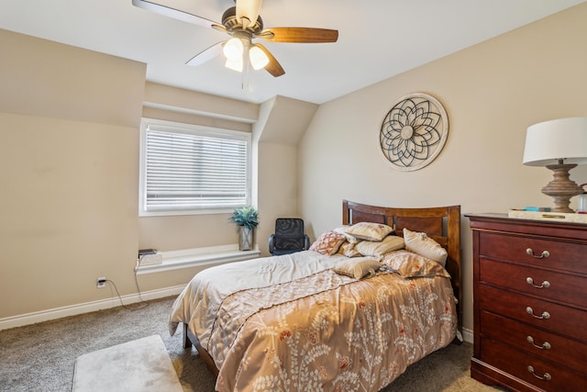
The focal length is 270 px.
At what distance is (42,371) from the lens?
2.07 m

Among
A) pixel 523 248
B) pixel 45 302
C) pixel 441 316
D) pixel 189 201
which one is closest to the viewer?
pixel 523 248

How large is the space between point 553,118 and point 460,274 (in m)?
1.44

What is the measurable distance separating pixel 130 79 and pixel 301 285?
2.85 meters

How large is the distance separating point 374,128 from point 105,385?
11.4ft

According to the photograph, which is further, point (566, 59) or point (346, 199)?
point (346, 199)

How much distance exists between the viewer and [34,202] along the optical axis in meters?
2.85

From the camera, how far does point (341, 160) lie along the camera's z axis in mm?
3848

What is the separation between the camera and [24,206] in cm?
281

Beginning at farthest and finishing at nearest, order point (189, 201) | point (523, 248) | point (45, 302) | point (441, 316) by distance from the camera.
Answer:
1. point (189, 201)
2. point (45, 302)
3. point (441, 316)
4. point (523, 248)

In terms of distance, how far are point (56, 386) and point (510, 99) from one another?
410 cm

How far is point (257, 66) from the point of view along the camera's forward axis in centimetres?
206

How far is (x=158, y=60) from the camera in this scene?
2834 mm

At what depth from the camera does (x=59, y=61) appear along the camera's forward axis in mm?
2619

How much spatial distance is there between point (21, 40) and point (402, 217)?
3941 mm

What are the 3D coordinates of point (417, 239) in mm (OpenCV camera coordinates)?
(1180, 409, 2602)

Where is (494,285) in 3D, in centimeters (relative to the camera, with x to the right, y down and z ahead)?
(142, 63, 193)

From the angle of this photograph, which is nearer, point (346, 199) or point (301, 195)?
point (346, 199)

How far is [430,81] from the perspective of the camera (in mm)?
2828

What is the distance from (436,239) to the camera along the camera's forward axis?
266 centimetres

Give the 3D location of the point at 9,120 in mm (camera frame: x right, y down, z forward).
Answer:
(-2828, -749, 2729)

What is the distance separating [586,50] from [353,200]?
2406 mm
